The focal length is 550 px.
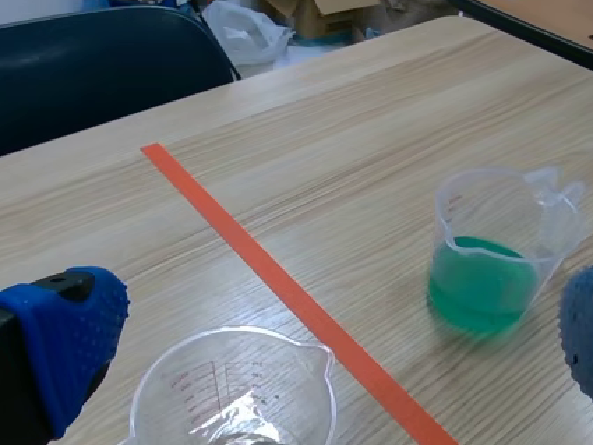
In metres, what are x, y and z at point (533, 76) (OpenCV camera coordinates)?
(0.293, -0.180, 0.688)

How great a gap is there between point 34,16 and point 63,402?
1716 mm

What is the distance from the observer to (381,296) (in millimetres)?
410

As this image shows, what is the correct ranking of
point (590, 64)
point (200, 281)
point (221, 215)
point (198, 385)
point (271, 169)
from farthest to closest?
point (590, 64) > point (271, 169) > point (221, 215) > point (200, 281) > point (198, 385)

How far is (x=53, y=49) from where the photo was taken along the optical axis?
0.58 m

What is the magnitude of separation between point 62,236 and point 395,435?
0.30 meters

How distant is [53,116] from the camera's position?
57.6 centimetres

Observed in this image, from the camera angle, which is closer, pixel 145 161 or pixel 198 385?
pixel 198 385

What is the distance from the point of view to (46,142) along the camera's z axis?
545mm

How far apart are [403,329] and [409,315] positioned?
0.045 ft

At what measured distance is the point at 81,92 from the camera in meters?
0.59

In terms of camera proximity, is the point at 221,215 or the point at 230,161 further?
the point at 230,161

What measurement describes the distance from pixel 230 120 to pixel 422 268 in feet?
0.89

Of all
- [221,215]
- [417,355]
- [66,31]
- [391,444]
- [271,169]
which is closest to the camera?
[391,444]

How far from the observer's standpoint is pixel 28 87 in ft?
1.84

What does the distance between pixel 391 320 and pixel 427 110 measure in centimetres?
30.6

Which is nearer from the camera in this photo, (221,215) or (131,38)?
(221,215)

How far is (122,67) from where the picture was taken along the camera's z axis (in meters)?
0.61

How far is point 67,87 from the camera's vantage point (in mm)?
583

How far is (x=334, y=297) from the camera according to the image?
409mm

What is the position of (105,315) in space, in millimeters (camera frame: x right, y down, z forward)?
(-36, 18, 102)

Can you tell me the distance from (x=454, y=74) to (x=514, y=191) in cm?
33.7

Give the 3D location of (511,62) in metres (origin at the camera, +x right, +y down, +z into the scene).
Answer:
(0.275, -0.205, 0.716)
